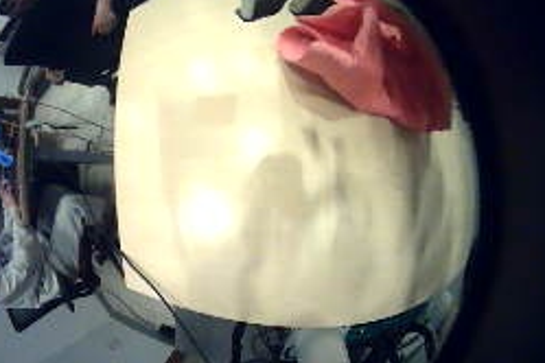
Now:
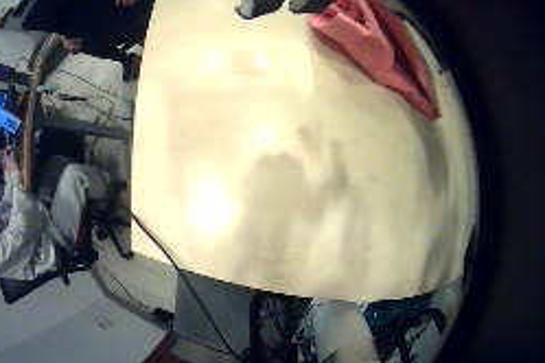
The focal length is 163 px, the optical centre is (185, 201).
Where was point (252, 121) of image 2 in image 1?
[219, 173]
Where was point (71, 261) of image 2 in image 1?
[73, 288]
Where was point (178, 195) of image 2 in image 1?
[160, 241]
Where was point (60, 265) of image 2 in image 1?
[63, 293]
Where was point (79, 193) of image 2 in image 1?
[76, 224]
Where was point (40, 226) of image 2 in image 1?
[42, 257]
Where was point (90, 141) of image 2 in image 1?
[84, 168]
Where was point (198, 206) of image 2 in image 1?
[178, 251]
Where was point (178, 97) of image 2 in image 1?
[151, 149]
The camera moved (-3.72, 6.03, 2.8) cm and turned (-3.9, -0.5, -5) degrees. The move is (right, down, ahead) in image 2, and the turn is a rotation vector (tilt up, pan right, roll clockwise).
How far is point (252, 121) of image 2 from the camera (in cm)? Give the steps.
Match in image 1: (219, 173)
Lens distortion: too large to triangulate
Depth ≈ 20.5 cm
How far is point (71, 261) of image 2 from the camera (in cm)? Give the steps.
Match in image 1: (73, 288)
Lens distortion: too large to triangulate
Depth ≈ 78.8 cm
